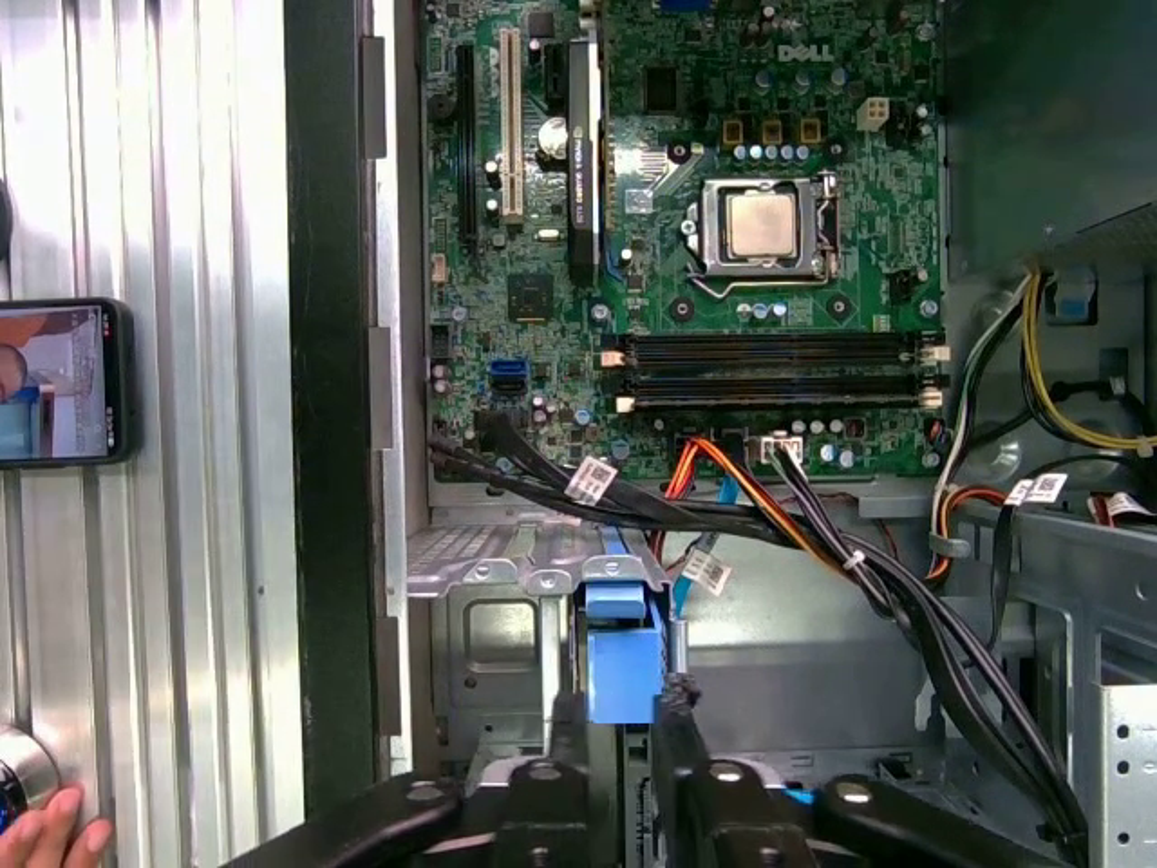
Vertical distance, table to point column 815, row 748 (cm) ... 0.0
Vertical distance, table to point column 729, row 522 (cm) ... 6.9
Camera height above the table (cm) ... 35.3
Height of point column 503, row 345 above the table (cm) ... 1.5
